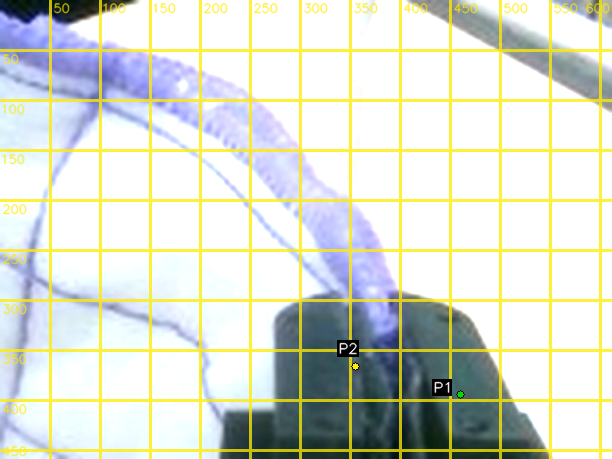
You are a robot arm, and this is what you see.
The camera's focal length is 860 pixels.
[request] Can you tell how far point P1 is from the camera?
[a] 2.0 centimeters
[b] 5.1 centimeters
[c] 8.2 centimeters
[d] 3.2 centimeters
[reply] [c]
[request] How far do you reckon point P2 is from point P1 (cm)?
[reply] 1.2 centimeters
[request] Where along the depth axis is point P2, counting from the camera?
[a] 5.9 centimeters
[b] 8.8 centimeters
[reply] [b]
